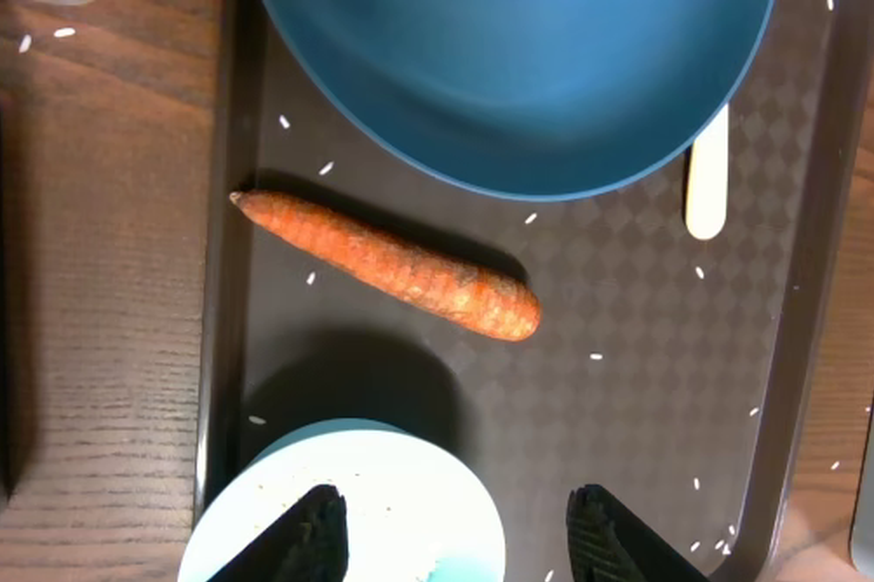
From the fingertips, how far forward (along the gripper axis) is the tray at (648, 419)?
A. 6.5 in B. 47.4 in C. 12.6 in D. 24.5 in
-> A
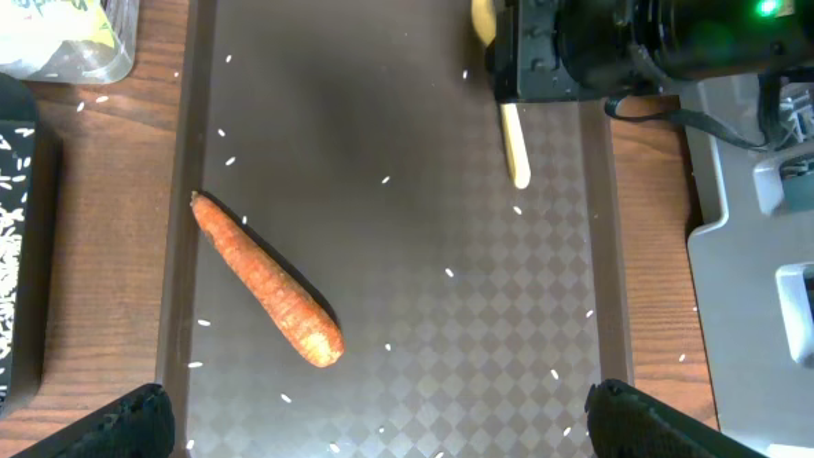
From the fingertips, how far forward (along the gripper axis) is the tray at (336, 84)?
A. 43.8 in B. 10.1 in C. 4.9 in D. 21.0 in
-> B
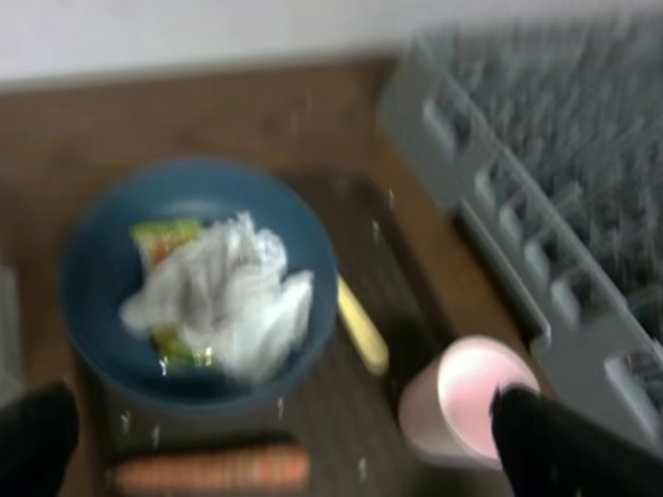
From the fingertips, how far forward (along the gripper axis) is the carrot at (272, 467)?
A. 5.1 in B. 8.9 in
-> A
